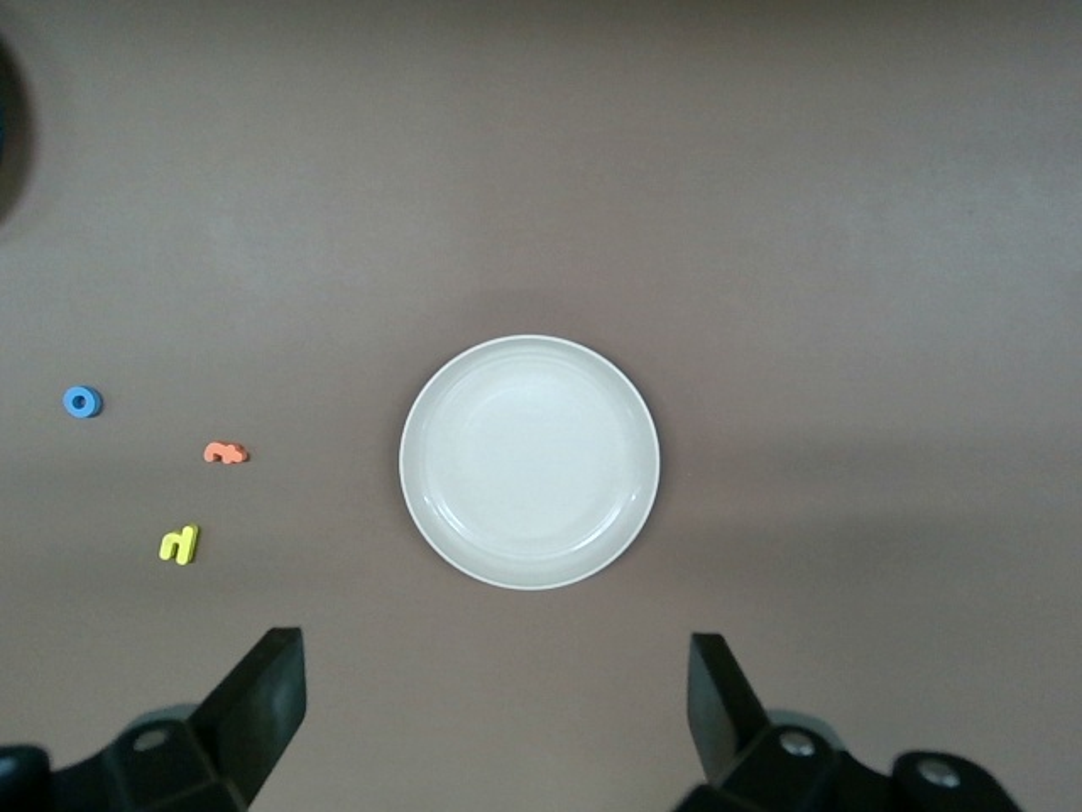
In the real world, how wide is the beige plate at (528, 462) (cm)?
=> It measures about 19.9 centimeters.
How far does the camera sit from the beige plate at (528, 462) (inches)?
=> The beige plate at (528, 462) sits about 20.5 inches away.
